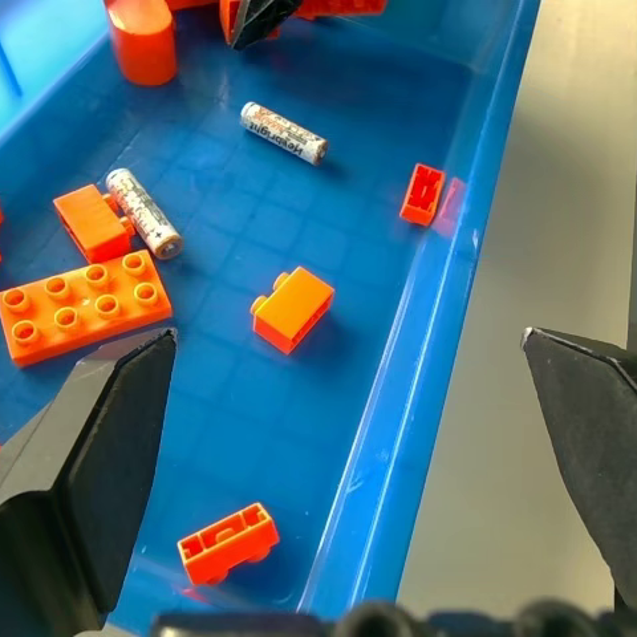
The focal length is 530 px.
Question: The orange brick @ (x=57, y=315) — depth? (in centimetres) No need to be exact. Leave out the unit.
Answer: 19

Question: Measure the orange brick @ (x=57, y=315) for me, longest side. (in centimetres) No need to be exact. Leave out the unit.
Answer: 6

Question: Where along the depth axis is the battery @ (x=260, y=120), counting from the camera? (in centimetres) No need to be exact. Leave out the unit.
Answer: 25

